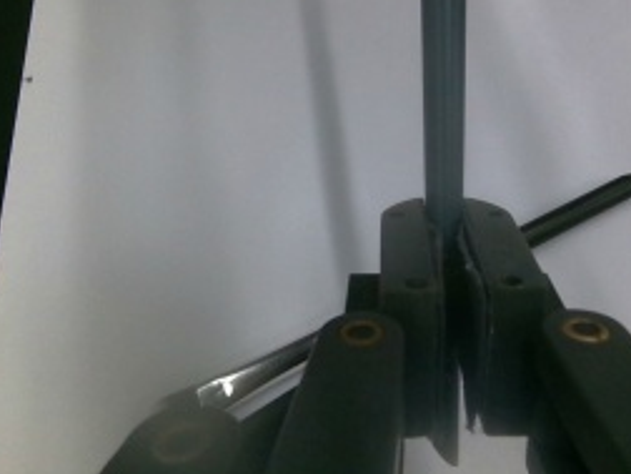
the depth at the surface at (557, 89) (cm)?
Roughly 17.2 centimetres
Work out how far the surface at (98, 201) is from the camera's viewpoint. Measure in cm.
Roughly 17.0 centimetres
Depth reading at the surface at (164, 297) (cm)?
Roughly 15.8 centimetres
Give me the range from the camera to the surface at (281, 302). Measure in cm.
Roughly 15.4 centimetres
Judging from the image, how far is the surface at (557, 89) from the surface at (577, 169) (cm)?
Roughly 3.1 centimetres
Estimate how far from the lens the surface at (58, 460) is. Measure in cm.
Roughly 14.5 centimetres
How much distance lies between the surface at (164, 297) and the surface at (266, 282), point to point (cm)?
Roughly 2.8 centimetres
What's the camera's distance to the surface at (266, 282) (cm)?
Roughly 15.7 centimetres
